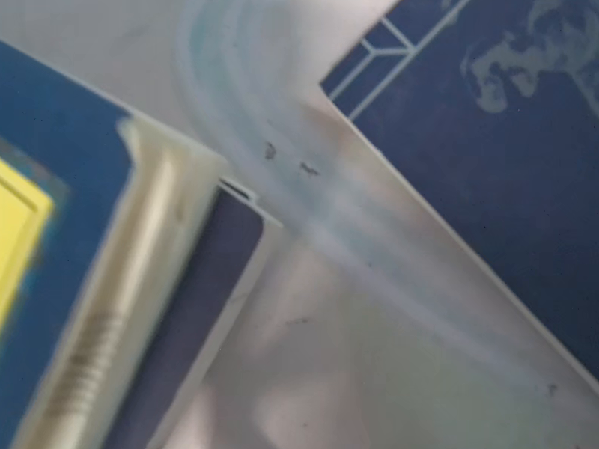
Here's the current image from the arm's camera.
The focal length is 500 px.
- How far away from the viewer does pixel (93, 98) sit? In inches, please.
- Roughly 3.0 inches
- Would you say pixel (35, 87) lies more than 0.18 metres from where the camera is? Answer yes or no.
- No
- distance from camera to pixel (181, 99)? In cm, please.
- Roughly 11.4 centimetres
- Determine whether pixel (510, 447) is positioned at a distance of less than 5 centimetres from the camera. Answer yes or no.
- No
